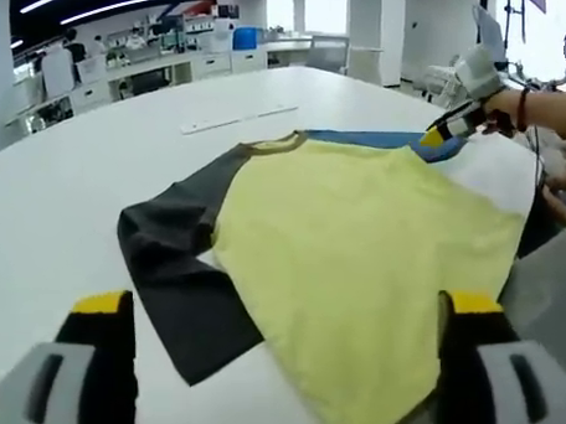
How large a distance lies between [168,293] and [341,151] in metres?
0.345

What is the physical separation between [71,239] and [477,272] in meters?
0.502

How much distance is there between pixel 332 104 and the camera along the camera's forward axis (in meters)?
0.667

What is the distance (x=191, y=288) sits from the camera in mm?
228

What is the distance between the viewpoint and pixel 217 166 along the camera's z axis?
0.401 meters

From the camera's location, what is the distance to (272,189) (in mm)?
350

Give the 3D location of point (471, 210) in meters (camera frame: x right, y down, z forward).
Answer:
(0.265, 0.004, 0.301)

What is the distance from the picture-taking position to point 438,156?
16.54 inches

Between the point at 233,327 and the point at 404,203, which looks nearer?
the point at 233,327

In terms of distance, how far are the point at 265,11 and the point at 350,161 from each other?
758.3 cm

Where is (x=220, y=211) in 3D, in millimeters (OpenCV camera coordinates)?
(-76, 0, 314)

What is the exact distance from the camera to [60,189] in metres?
0.369

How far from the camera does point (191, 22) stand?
15.725 feet

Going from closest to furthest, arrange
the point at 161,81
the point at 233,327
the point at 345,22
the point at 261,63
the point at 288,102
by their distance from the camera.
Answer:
the point at 233,327 → the point at 288,102 → the point at 261,63 → the point at 161,81 → the point at 345,22

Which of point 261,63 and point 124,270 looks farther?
point 261,63

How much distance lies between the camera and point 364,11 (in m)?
3.410

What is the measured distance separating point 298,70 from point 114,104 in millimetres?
845
